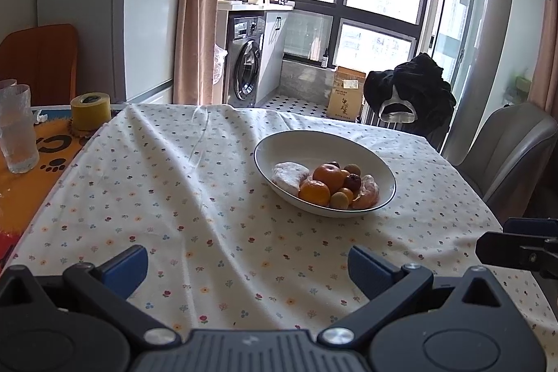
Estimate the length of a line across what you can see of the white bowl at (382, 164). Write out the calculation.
Actual size ≈ 20.4 cm
Opposite edges: (253, 152), (393, 196)
Size in pixels = √((393 − 253)² + (196 − 152)²) = 147 px
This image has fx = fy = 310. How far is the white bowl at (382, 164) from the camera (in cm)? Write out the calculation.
Depth = focal length × actual size / size in pixels = 310 × 20.4 / 147 = 43.0 cm
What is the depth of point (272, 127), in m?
0.587
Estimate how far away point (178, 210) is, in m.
0.359
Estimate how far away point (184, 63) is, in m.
1.271
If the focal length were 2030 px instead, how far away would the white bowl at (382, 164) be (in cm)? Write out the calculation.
Depth = focal length × actual size / size in pixels = 2030 × 20.4 / 147 = 281.7 cm
